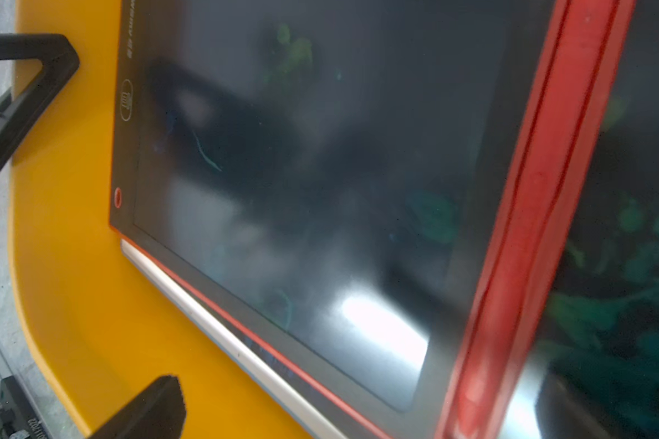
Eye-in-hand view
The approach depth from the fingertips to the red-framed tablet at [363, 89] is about 5.2 centimeters.
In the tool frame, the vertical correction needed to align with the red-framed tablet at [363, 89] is 6.1 centimeters up.
